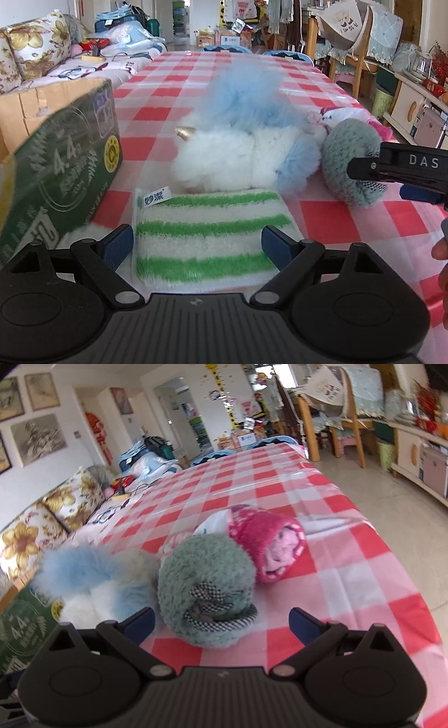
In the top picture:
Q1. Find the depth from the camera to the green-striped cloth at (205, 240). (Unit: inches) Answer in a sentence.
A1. Measured from the camera, the green-striped cloth at (205, 240) is 5.7 inches away.

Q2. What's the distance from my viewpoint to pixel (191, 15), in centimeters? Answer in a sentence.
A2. Pixel (191, 15) is at a depth of 322.6 centimeters.

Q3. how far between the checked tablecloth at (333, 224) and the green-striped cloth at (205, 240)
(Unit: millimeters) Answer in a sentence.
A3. Measured point to point, the checked tablecloth at (333, 224) and the green-striped cloth at (205, 240) are 101 millimeters apart.

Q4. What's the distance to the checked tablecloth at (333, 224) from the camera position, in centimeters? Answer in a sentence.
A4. Looking through the camera, the checked tablecloth at (333, 224) is about 17.2 centimeters away.

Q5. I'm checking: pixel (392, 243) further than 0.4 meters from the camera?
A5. nope

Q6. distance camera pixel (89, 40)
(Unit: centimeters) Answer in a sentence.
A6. The camera sees pixel (89, 40) at a depth of 121.9 centimeters.

